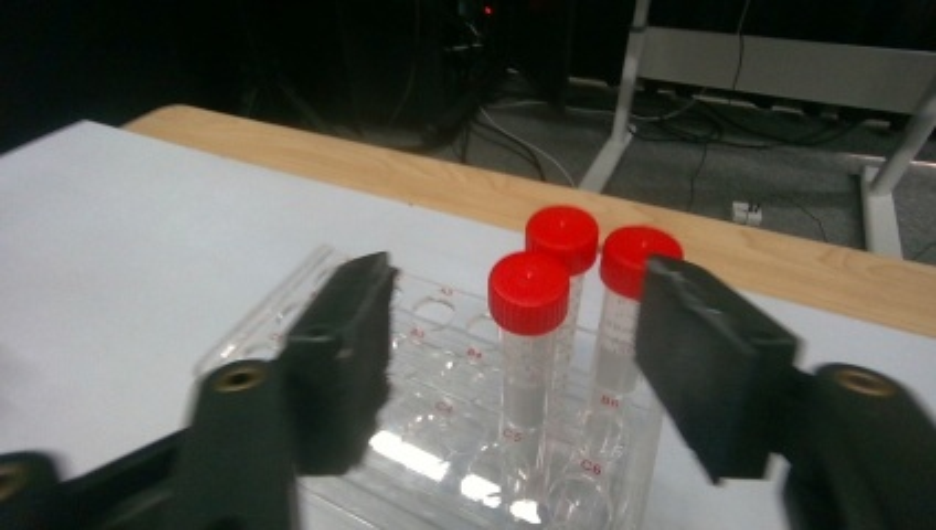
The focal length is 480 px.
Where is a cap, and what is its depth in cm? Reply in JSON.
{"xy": [559, 226], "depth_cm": 13.6}
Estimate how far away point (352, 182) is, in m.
0.431
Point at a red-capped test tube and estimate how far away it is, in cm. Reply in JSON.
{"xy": [528, 281], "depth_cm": 12.1}
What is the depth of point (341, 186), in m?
0.427
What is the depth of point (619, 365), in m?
0.152
